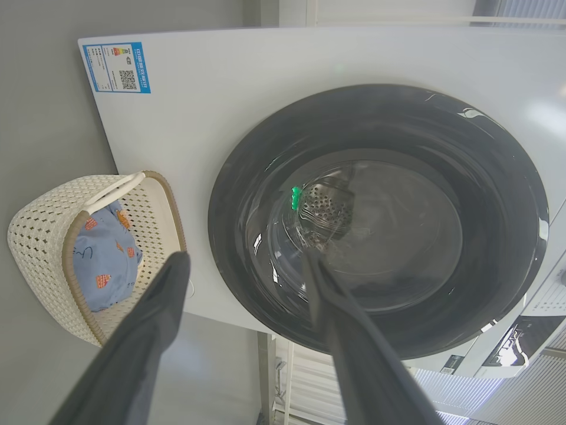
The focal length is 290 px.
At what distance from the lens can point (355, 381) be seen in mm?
72

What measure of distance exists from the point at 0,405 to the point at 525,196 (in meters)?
0.71

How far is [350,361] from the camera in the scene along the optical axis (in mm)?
75

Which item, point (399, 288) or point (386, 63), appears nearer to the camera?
point (386, 63)

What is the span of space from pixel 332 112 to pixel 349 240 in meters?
0.25

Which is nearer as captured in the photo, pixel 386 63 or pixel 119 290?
pixel 386 63

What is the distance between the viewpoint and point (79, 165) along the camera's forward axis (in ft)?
1.42

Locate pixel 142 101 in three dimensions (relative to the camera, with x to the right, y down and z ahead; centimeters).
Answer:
(-20.6, -16.3, 40.3)

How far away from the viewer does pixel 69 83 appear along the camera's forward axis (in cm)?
39.4

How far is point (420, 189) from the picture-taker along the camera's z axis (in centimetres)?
42.8

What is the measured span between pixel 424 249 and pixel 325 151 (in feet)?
0.76

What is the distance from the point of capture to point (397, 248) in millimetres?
497

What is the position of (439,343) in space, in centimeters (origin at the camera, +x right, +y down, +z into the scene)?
(24.7, 20.8, 48.6)

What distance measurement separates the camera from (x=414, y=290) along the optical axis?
1.634ft

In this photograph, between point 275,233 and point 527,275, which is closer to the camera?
point 527,275

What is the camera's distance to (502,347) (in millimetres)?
522

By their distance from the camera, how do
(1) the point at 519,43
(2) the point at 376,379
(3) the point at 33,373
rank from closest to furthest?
1. (2) the point at 376,379
2. (1) the point at 519,43
3. (3) the point at 33,373

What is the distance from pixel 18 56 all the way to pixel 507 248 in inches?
26.12

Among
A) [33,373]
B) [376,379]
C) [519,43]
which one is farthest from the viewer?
[33,373]

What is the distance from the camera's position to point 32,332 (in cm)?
38.2

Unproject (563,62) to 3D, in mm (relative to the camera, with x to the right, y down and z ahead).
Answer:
(277, -148, 294)

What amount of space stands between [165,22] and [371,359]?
0.73 metres

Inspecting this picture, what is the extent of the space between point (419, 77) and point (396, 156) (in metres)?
0.10
